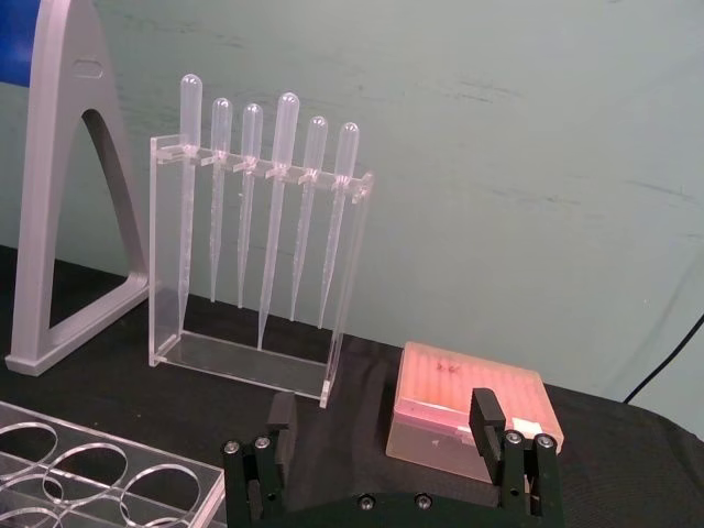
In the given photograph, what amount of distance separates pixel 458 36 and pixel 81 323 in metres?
0.599

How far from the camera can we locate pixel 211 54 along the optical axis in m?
0.697

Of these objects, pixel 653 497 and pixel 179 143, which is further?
pixel 653 497

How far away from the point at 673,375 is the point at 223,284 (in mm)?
842

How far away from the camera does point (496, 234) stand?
716 millimetres

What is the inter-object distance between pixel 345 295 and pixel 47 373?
0.805ft

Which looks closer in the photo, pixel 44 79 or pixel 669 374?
pixel 44 79

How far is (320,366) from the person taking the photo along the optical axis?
39.8cm

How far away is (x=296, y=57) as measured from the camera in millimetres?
675

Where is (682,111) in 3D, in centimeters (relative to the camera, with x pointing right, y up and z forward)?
(46.2, 21.4, 59.9)

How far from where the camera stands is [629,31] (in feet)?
1.896

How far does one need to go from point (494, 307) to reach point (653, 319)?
0.260 meters

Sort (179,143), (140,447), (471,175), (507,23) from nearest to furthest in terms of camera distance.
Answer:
1. (140,447)
2. (179,143)
3. (507,23)
4. (471,175)

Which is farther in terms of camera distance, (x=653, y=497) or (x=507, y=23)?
(x=507, y=23)

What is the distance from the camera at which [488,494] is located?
31.4 cm

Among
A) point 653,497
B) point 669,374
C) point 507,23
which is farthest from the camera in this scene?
point 669,374

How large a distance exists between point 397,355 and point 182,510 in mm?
243

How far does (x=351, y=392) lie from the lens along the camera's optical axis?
1.259ft

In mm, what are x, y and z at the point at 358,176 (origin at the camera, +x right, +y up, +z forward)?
(11, 146, 720)

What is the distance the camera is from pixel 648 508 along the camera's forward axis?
1.097ft

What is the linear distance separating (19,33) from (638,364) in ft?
3.067

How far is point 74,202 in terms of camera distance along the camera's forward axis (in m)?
0.862

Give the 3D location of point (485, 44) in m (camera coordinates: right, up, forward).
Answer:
(0.193, 0.316, 0.617)
